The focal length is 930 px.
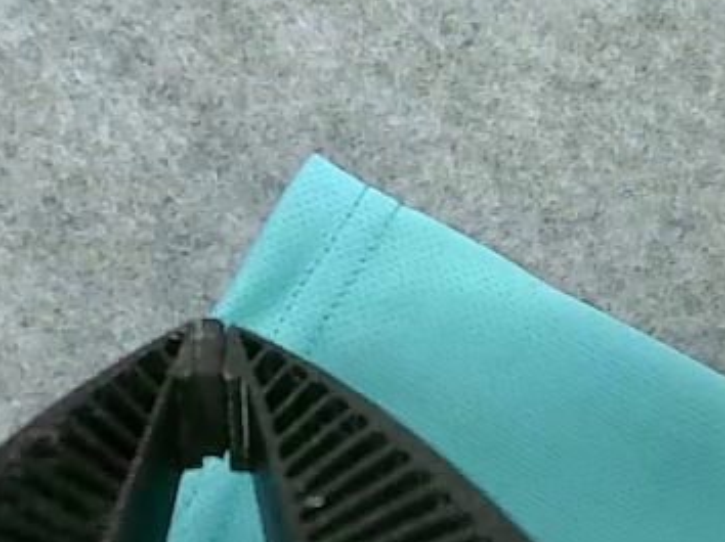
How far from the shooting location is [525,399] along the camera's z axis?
0.16 meters

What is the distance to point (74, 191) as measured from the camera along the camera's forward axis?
16.2cm

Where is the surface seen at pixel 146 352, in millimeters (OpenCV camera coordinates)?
(-28, 11, 121)

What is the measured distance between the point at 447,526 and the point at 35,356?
90mm

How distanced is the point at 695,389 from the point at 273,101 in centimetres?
8.9

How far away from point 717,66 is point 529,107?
42mm

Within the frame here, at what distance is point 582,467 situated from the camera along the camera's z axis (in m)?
0.16

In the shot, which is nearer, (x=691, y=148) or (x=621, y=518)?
(x=621, y=518)

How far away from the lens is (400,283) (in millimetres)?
163

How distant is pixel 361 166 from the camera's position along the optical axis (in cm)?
17.5

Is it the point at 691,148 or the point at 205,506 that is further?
the point at 691,148

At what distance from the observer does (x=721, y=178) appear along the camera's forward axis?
19.2cm

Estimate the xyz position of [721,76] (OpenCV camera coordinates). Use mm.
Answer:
(72, -40, 196)

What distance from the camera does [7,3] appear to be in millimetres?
165

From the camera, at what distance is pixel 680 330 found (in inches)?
7.25

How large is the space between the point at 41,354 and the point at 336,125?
68 millimetres

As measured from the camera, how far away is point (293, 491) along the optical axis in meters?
0.10

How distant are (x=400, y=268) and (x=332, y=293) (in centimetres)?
1.2

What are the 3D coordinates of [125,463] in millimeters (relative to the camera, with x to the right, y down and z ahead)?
(-26, 21, 102)
